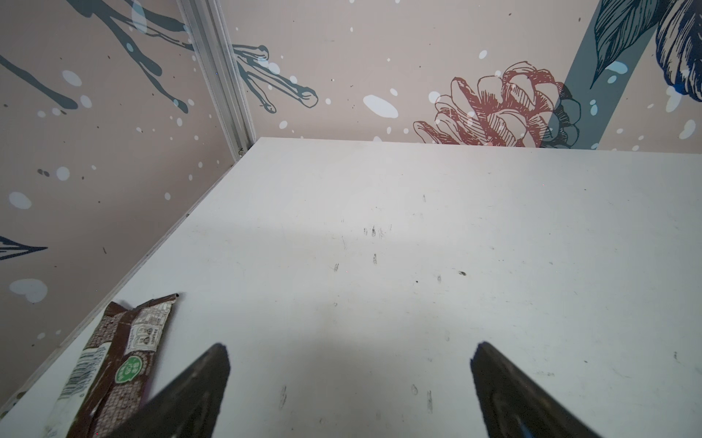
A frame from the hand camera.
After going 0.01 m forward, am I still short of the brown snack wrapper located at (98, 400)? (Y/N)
Y.
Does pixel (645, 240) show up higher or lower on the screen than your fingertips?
Pixel (645, 240) is higher in the 2D image.
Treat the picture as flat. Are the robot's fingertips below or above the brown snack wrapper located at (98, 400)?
In the picture, the robot's fingertips are above the brown snack wrapper located at (98, 400).
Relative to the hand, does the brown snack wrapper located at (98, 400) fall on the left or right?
Left for the brown snack wrapper located at (98, 400).
